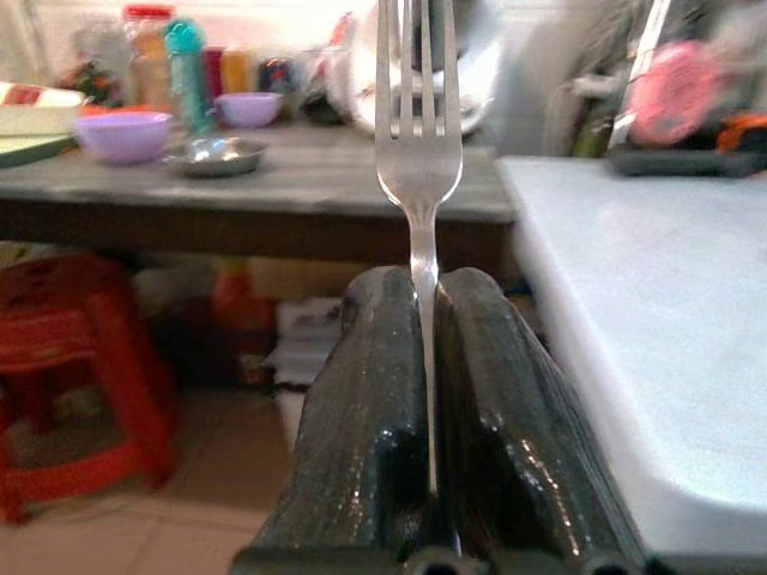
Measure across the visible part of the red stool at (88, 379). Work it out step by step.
Physical size ~ 48.2 cm
Edge pixels: (88, 255), (88, 491)
Size in the image = 491 - 255 = 236 px
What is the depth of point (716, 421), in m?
0.24
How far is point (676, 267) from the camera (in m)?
0.43
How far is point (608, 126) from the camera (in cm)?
86.5
